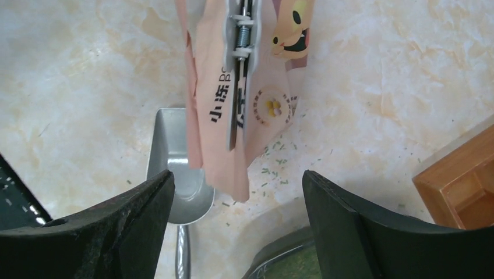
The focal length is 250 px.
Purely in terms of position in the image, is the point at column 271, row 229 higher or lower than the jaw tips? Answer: lower
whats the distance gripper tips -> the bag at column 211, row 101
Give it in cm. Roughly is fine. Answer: 9 cm
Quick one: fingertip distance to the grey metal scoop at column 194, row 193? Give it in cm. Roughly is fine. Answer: 20 cm
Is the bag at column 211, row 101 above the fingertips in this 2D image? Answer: yes
